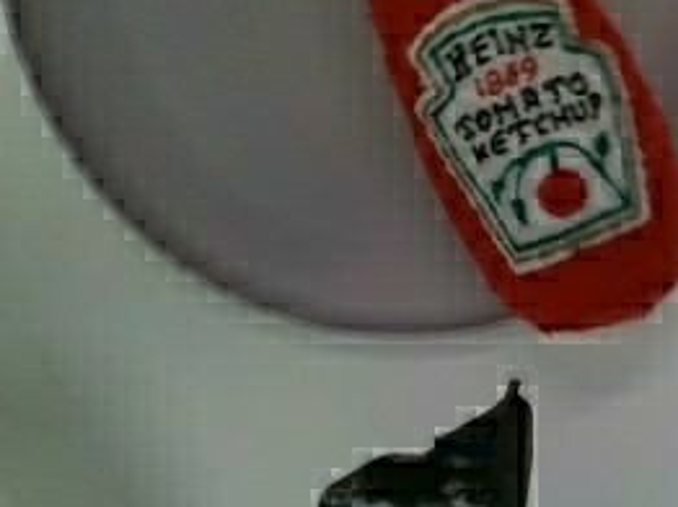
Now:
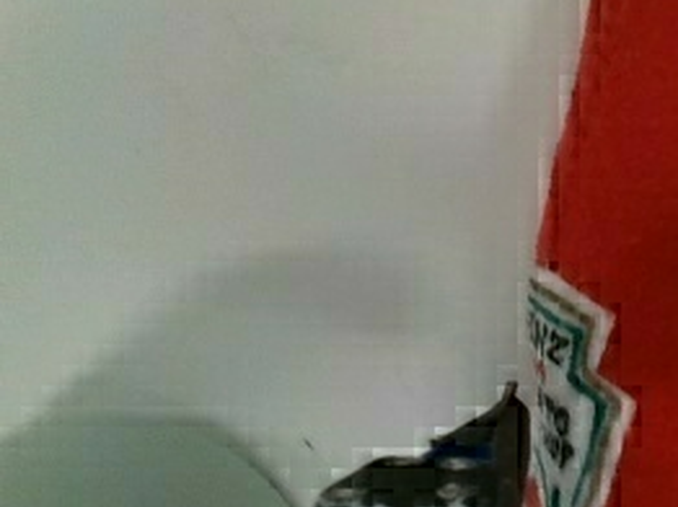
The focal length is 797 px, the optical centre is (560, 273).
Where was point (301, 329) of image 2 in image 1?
out of view
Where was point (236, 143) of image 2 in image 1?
out of view
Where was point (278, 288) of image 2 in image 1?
out of view
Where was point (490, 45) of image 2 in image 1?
out of view
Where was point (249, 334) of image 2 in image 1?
out of view
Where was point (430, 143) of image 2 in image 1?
out of view
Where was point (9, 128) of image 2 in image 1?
out of view
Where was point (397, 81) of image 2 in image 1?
out of view
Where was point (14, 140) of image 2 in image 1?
out of view
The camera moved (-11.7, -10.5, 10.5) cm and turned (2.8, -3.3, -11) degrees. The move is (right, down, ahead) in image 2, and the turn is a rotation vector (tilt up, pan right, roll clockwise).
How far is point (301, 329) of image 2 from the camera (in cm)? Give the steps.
In image 1: out of view, so can't triangulate
Estimated depth ≈ 19.6 cm
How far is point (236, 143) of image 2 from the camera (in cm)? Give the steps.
In image 1: out of view, so can't triangulate
Estimated depth ≈ 19.8 cm
